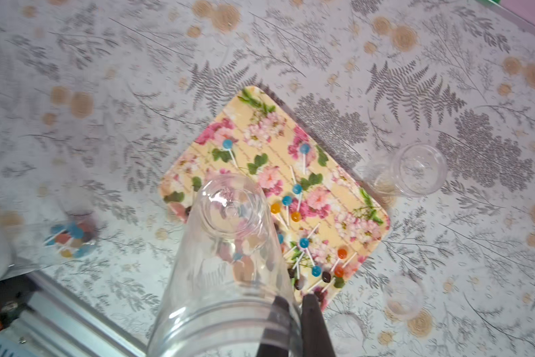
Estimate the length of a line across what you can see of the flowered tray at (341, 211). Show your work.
Actual size ≈ 30.2 cm
Edge pixels: (200, 135), (354, 273)
Apparent size = sqrt((354 - 200)^2 + (273 - 135)^2) = 207 px
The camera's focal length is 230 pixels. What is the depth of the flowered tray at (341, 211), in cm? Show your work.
Distance = focal length * actual size / apparent size = 230 * 30.2 / 207 = 33.6 cm
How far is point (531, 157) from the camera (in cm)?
35.4
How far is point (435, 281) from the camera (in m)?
0.343
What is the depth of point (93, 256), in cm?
35.0
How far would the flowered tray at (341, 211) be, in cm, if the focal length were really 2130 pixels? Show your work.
Distance = focal length * actual size / apparent size = 2130 * 30.2 / 207 = 310.8 cm
